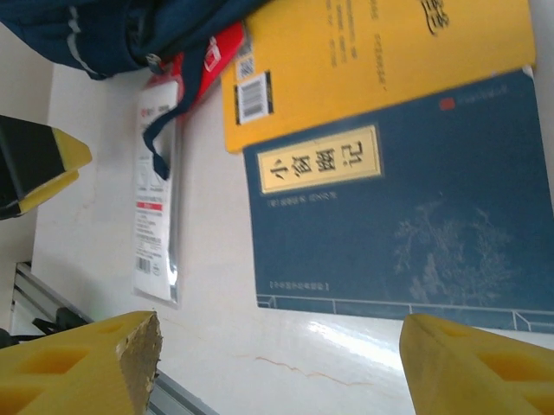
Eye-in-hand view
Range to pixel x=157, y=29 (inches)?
It's about 11.3 inches away.

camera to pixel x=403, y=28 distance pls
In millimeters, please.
Close to 200 millimeters.

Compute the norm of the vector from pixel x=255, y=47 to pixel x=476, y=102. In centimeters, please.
Roughly 16.9 centimeters in a straight line.

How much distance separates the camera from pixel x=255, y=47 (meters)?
0.269 meters from the camera.

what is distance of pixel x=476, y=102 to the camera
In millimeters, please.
Close to 176 millimeters.

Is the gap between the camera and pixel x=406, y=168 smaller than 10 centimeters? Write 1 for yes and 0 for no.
0

